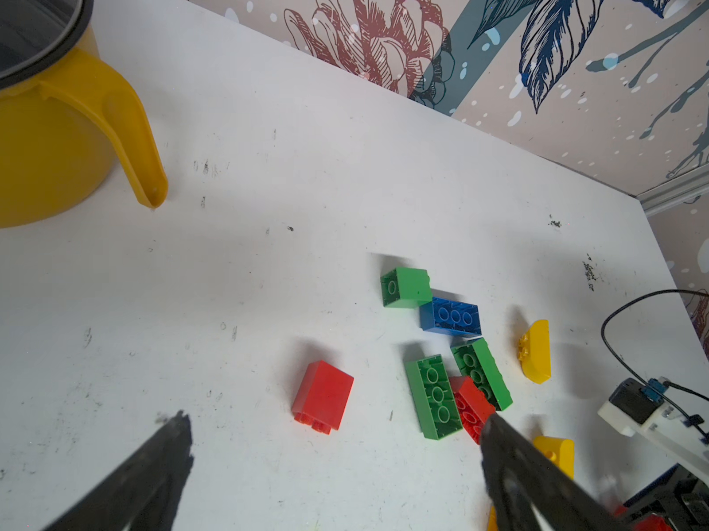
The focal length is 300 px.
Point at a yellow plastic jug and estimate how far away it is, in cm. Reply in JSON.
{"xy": [18, 139], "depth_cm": 15.6}
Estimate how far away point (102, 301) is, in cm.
22.0
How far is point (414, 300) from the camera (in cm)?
29.7
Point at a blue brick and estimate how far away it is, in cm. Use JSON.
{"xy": [446, 316], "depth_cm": 31.6}
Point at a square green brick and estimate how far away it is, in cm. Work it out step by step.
Position in the image: (405, 284)
Opposite edges: (381, 287), (430, 287)
Apparent span = 430 − 381 = 49 px
True span ≈ 4.9 cm
Distance from the camera = focal length × true span / apparent span = 300 × 4.9 / 49 = 30.0 cm
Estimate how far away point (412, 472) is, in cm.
26.4
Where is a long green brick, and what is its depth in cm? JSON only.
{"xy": [426, 371], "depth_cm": 28.3}
